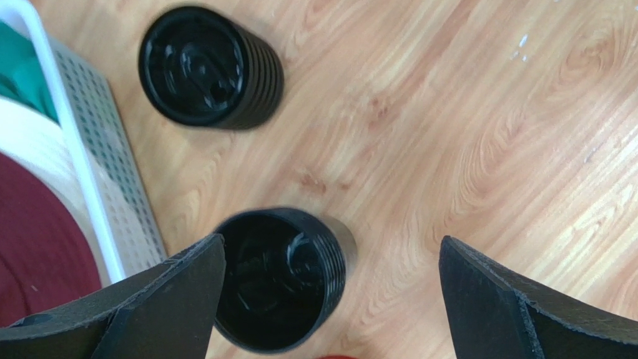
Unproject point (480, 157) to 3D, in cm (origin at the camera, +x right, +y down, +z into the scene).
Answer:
(13.3, -1.8, 32.7)

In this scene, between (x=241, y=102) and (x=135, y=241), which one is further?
(x=135, y=241)

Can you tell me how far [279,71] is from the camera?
36.6 centimetres

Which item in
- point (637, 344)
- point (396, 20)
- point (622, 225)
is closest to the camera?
point (637, 344)

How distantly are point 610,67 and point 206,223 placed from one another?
374 mm

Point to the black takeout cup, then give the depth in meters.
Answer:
(280, 278), 0.315 meters

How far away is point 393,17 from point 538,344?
0.327 m

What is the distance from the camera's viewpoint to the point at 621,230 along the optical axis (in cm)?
29.4

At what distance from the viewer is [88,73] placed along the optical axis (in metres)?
0.409

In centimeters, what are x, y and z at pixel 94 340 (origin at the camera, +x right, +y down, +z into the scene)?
(-3.8, 2.7, 6.9)

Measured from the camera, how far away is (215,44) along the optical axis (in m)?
0.319

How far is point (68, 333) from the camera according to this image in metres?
0.063

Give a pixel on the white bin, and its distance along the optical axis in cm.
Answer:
(107,157), 37.7 cm

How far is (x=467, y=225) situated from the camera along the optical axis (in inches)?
12.98

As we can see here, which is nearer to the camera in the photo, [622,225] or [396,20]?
[622,225]

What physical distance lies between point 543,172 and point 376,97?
0.150 meters

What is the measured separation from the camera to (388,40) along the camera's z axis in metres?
0.354

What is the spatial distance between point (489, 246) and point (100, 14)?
0.464m

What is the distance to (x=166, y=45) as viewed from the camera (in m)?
0.315
